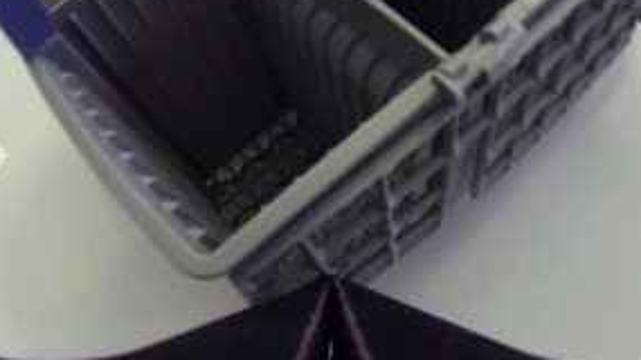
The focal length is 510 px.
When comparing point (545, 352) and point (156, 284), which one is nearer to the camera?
point (545, 352)

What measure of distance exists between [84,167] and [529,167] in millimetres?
198

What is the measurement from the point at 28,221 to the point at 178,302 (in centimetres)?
9.3

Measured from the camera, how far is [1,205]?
8.82 inches

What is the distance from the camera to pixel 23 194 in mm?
224

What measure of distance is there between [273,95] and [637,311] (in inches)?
6.54

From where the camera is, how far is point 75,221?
0.704ft

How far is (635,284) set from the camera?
17.0 centimetres

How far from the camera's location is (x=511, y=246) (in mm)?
184

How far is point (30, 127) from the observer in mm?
238

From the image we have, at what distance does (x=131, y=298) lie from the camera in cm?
19.8

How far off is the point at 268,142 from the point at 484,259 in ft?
0.315

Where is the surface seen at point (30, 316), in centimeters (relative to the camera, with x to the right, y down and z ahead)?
(-13.3, 6.4, 20.1)

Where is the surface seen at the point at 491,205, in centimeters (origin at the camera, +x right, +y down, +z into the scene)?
(6.6, 1.0, 19.0)

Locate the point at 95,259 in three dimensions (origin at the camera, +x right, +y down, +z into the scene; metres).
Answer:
(-0.098, 0.036, 0.206)

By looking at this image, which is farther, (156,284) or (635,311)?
(156,284)

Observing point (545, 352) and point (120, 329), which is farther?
point (120, 329)

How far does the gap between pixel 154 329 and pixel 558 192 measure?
171mm

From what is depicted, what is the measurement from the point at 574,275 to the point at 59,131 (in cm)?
24.4

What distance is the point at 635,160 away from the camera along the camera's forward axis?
18.7 cm

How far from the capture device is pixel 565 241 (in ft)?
0.593
